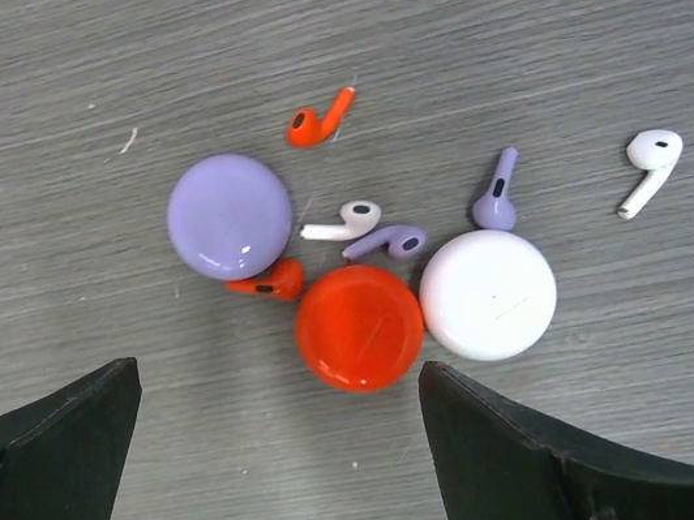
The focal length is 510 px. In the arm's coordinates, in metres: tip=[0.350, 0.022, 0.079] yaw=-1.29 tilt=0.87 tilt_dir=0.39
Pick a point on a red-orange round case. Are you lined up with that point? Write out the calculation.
Red-orange round case: pixel (359, 327)
Going straight down, the gripper lands at: (296, 354)
Gap right in the image ~ 0.024 m
Gap up in the image ~ 0.011 m
Image right, in the arm's axes = (cos(yaw), sin(yaw)) = (cos(-1.29), sin(-1.29)) = (0.277, -0.961)
Image up, in the arm's axes = (-sin(yaw), cos(yaw)) = (0.961, 0.277)
Move = gap right * image right + gap up * image up = 0.024 * (0.277, -0.961) + 0.011 * (0.961, 0.277) = (0.017, -0.020) m
Goal = tip + move = (0.350, 0.022) + (0.017, -0.020) = (0.367, 0.002) m
Distance to move = sqrt(0.017**2 + (-0.020)**2) = 0.026 m
Lined up (within 0.02 m)? 0.026 >= 0.02, so no
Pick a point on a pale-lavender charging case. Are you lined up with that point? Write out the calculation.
Pale-lavender charging case: pixel (228, 215)
Going straight down, the gripper lands at: (296, 354)
Gap right in the image ~ -0.025 m
Gap up in the image ~ 0.054 m
Image right, in the arm's axes = (cos(yaw), sin(yaw)) = (cos(-1.29), sin(-1.29)) = (0.277, -0.961)
Image up, in the arm's axes = (-sin(yaw), cos(yaw)) = (0.961, 0.277)
Move = gap right * image right + gap up * image up = -0.025 * (0.277, -0.961) + 0.054 * (0.961, 0.277) = (0.045, 0.039) m
Goal = tip + move = (0.350, 0.022) + (0.045, 0.039) = (0.395, 0.061) m
Distance to move = sqrt(0.045**2 + 0.039**2) = 0.060 m
Lined up (within 0.02 m)? 0.060 >= 0.02, so no
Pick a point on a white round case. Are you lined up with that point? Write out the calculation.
White round case: pixel (488, 295)
Going straight down, the gripper lands at: (296, 354)
Gap right in the image ~ 0.071 m
Gap up in the image ~ 0.023 m
Image right, in the arm's axes = (cos(yaw), sin(yaw)) = (cos(-1.29), sin(-1.29)) = (0.277, -0.961)
Image up, in the arm's axes = (-sin(yaw), cos(yaw)) = (0.961, 0.277)
Move = gap right * image right + gap up * image up = 0.071 * (0.277, -0.961) + 0.023 * (0.961, 0.277) = (0.042, -0.062) m
Goal = tip + move = (0.350, 0.022) + (0.042, -0.062) = (0.392, -0.040) m
Distance to move = sqrt(0.042**2 + (-0.062)**2) = 0.075 m
Lined up (within 0.02 m)? 0.075 >= 0.02, so no
